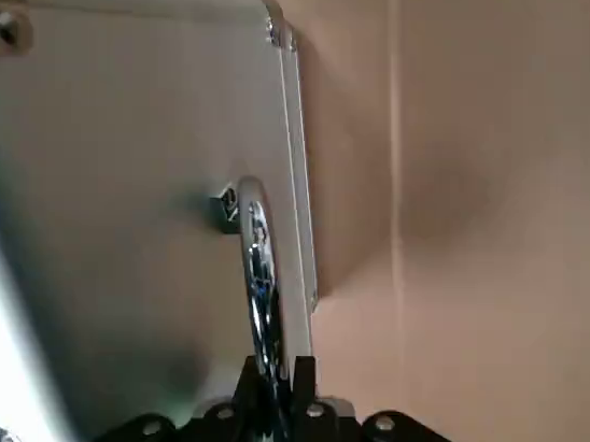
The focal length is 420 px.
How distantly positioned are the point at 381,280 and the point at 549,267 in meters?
0.13

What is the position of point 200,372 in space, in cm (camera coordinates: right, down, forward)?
(-3.5, 5.7, 15.5)

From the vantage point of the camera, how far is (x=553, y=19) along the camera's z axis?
0.25 metres

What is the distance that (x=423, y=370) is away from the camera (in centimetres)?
38.2

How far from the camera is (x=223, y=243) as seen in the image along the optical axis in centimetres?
17.2

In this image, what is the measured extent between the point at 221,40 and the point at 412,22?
165 mm

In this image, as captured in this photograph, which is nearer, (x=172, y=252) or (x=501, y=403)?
(x=172, y=252)

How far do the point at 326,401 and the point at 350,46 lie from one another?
26.1 centimetres

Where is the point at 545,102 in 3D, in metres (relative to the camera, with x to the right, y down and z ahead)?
(0.164, -0.078, 0.268)

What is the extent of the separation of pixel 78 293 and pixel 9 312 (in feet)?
0.06

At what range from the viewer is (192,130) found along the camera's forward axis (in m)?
0.15

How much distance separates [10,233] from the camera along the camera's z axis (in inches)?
3.52

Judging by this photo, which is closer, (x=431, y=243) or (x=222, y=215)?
(x=222, y=215)

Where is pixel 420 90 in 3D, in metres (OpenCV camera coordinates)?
(0.089, -0.093, 0.295)

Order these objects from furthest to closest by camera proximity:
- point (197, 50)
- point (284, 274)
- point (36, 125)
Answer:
point (284, 274) > point (197, 50) > point (36, 125)

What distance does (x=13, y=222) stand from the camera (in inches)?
3.55

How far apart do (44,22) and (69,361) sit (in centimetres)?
8.1

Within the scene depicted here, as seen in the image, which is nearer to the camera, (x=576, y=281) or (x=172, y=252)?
(x=172, y=252)

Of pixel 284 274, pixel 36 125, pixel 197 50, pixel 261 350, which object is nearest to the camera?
pixel 36 125

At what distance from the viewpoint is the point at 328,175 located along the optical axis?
1.138ft

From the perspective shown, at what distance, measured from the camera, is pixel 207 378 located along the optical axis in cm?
15.9

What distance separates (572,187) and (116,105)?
0.29 meters

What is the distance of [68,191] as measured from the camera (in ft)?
0.34
